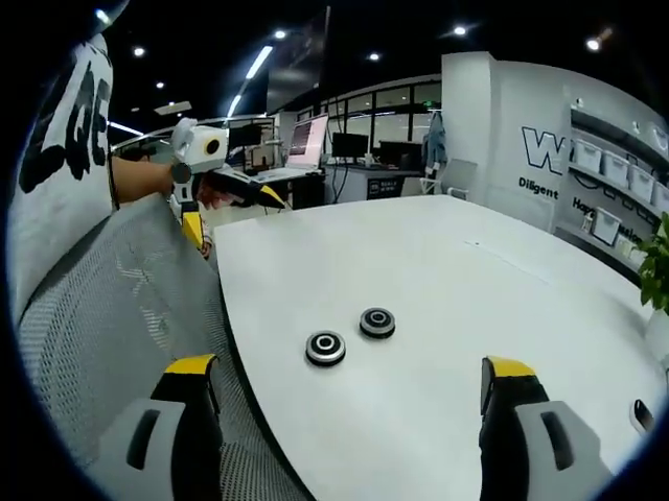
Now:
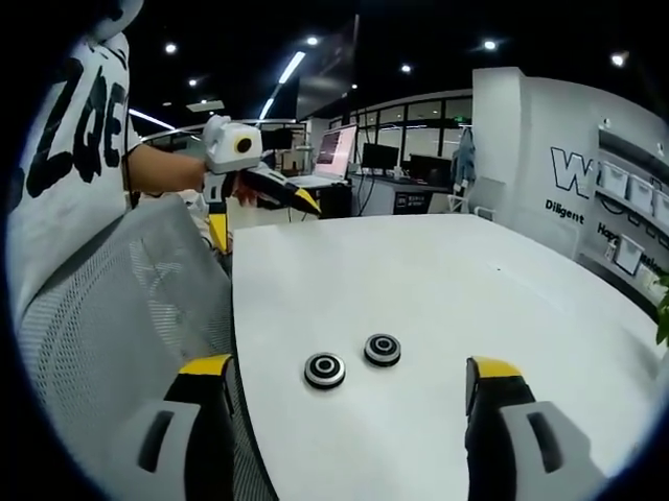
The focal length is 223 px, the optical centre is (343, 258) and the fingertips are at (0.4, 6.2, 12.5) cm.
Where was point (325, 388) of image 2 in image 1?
[327, 365]
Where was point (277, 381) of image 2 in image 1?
[280, 363]
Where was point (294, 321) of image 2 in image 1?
[287, 305]
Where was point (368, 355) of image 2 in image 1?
[364, 328]
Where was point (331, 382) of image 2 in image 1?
[333, 359]
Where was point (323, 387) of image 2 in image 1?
[325, 364]
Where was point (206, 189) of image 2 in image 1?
[177, 190]
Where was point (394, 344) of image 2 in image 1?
[388, 317]
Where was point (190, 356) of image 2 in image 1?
[177, 355]
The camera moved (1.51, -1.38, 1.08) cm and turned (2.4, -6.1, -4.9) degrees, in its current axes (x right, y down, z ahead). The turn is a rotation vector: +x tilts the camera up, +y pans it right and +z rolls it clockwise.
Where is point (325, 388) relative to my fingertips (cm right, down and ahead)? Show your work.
Match in image 1: (327, 365)
Lens distortion: noticeable, but triangulation still works here
Without the rotation = (327, 365) rotated by (-2.4, 6.1, 4.9) degrees = (341, 375)
Shift in x = 341 − 325 = 16 px
Pixels from centre = 341 − 343 = -2 px
Depth = (focal length × move right − pixels from centre × move ahead) / shift = (223 × 1.51 − (-2) × 1.08) / 16 = (336.73 − (-2.16)) / 16 = 338.89 / 16 = 21.2 cm
Right of the camera ≈ -1.9 cm
Down from the camera ≈ 14.3 cm
Offset = (right, down, depth) − fingertips = (-1.9, 14.3, 21.2) − (0.4, 6.2, 12.5) = (-2.3, 8.1, 8.7) cm
Between the fingers? no
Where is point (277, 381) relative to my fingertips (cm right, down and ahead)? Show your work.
Match in image 1: (280, 363)
Lens distortion: too large to triangulate
Depth by eye ≈ 20.8 cm
Right of the camera ≈ -7.1 cm
Down from the camera ≈ 13.4 cm
Offset = (right, down, depth) − fingertips = (-7.1, 13.4, 20.8) − (0.4, 6.2, 12.5) = (-7.5, 7.2, 8.3) cm
Between the fingers? no
